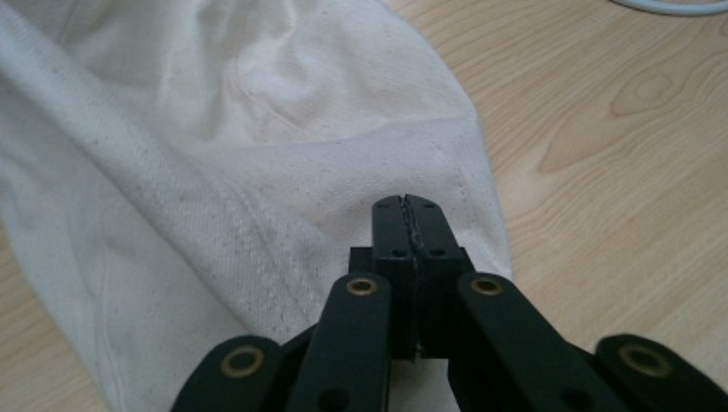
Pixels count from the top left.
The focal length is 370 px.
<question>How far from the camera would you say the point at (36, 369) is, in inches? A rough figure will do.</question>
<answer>About 6 in from the camera.</answer>
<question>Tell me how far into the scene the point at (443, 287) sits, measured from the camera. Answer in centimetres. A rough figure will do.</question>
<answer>Approximately 8 cm.</answer>
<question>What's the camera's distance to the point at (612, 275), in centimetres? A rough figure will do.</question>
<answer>The camera is 15 cm from the point at (612, 275).</answer>
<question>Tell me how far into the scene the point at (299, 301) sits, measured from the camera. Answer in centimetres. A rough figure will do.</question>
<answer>Estimated at 13 cm.</answer>
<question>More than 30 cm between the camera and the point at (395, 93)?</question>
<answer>no</answer>
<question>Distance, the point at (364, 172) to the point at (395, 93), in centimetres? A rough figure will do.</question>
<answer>About 5 cm, straight-line.</answer>
